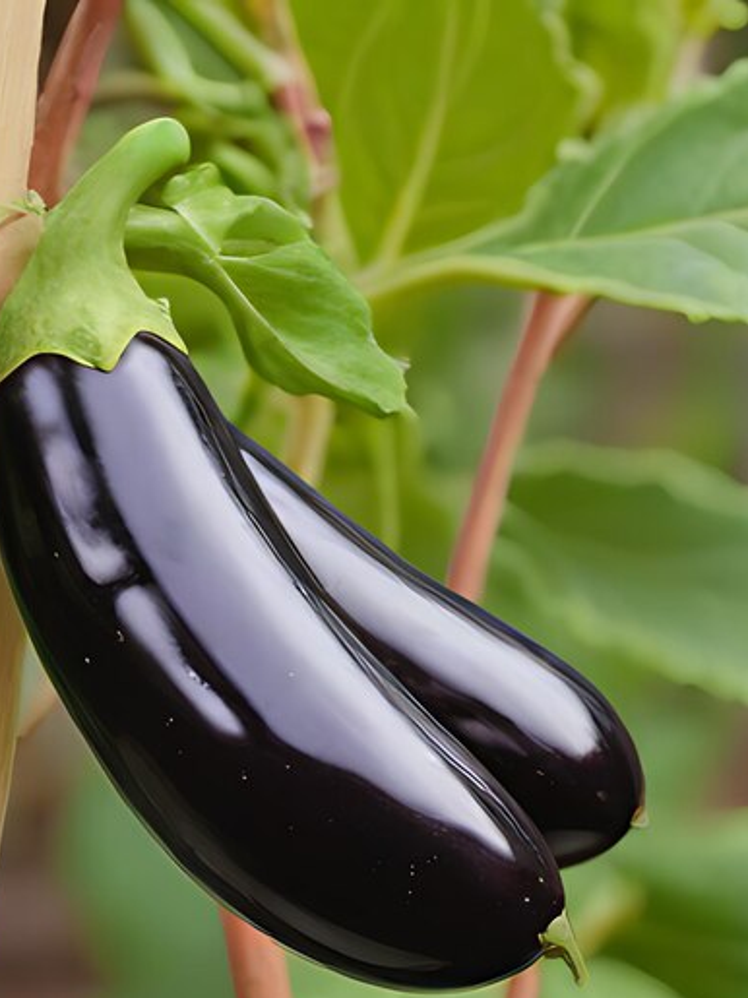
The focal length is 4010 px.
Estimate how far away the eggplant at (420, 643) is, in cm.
88.9
